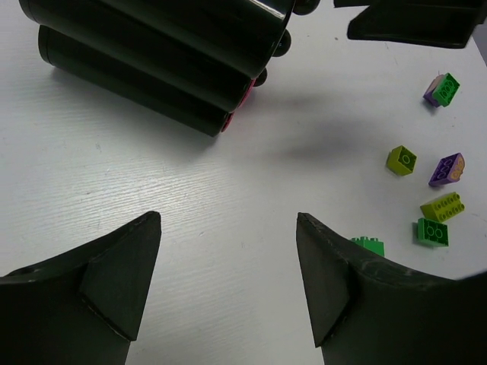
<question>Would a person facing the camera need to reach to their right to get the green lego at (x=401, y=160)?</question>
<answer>No</answer>
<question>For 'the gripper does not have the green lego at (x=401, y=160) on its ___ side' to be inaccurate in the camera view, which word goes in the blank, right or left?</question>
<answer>Right</answer>
